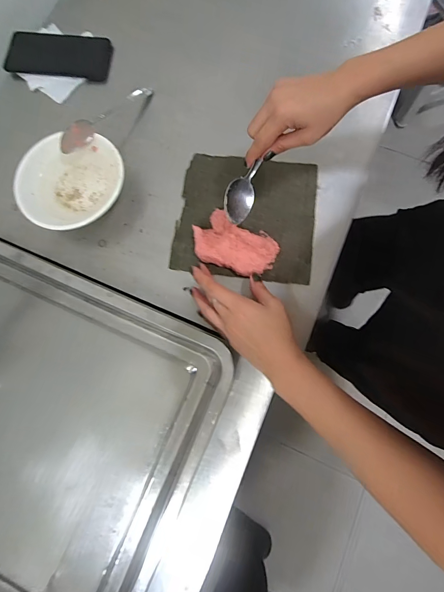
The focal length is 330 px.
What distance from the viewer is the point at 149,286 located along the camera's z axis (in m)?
0.472

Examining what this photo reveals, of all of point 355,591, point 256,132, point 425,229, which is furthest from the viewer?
point 355,591

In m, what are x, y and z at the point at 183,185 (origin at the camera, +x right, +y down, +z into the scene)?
(-0.057, -0.168, 0.485)

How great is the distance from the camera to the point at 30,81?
0.520 meters

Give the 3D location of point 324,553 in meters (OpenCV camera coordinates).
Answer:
(0.342, 0.821, 1.216)

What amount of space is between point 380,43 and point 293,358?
52.8cm

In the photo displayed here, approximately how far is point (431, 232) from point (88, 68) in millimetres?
642

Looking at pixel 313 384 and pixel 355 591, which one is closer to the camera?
pixel 313 384

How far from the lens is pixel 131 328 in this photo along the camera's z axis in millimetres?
471

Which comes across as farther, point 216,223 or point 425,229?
point 425,229

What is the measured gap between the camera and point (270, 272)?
453mm

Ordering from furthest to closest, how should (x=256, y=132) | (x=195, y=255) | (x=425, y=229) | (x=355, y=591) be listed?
(x=355, y=591) → (x=425, y=229) → (x=195, y=255) → (x=256, y=132)

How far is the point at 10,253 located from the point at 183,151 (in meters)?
0.272

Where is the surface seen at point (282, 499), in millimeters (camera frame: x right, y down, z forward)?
(214, 679, 1260)

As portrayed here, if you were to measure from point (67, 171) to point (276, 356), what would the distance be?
0.398 meters

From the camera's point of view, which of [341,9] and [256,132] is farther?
[341,9]

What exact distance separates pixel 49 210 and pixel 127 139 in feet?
0.509

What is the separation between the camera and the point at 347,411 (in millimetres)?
333

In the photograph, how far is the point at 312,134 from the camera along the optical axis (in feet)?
1.070

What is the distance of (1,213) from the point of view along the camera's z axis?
515 millimetres

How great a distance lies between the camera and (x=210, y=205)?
18.58 inches

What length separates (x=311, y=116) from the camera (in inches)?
12.29

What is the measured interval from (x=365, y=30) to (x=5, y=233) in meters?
0.655
